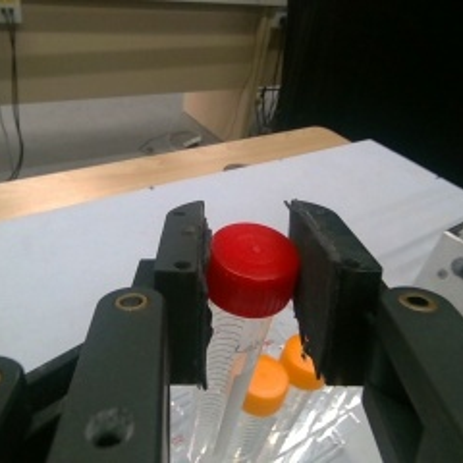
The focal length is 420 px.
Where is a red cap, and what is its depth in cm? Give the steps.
Position in the image: (253, 255)
Opposite edges: (244, 315), (260, 225)
Size in the image = √((260 − 244)² + (315 − 225)²) = 91 px
Actual size ≈ 2.2 cm
Depth = focal length × actual size ÷ size in the image = 420 × 2.2 ÷ 91 = 10.2 cm
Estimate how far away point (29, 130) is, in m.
2.029
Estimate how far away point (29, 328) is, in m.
0.306
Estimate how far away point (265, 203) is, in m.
0.485
